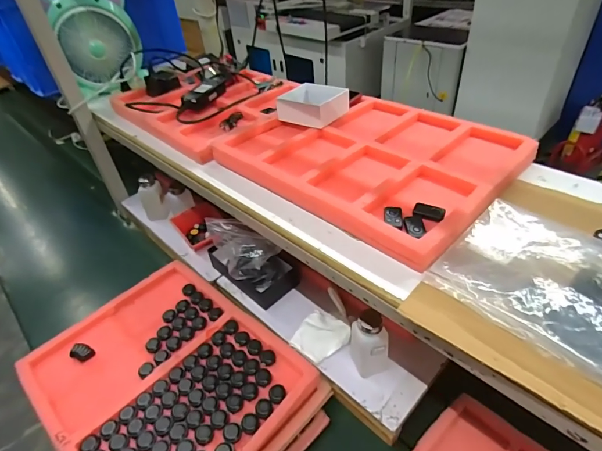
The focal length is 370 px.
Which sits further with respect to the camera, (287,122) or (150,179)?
(150,179)

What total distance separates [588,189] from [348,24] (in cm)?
236.2

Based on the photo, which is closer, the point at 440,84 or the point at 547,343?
the point at 547,343

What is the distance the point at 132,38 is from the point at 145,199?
445 mm

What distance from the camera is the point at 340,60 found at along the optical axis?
2.660 m

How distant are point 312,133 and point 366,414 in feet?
1.677

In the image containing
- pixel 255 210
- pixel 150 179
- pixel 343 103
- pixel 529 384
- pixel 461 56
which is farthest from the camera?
pixel 461 56

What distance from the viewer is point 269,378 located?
2.166 ft

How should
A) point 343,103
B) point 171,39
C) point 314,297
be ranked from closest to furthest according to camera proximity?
point 343,103, point 314,297, point 171,39

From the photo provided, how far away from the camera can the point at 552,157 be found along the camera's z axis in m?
2.343

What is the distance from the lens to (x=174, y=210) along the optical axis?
3.442ft

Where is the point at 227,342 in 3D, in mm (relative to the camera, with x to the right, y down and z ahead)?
(-143, 227, 725)

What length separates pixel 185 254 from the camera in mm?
953

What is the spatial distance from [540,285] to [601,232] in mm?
165

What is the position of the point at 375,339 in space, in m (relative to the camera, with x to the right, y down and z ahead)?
(0.123, 0.189, 0.615)

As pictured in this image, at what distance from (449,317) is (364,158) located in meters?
0.312

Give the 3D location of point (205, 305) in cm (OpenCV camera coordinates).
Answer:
(-20.3, 17.2, 79.6)

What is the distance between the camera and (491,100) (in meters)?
2.279

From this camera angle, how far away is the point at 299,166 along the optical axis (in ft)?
2.036

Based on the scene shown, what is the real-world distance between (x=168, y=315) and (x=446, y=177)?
604mm

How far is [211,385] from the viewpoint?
25.90 inches

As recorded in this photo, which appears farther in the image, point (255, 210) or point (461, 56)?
point (461, 56)

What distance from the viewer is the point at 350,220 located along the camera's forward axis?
0.523 m
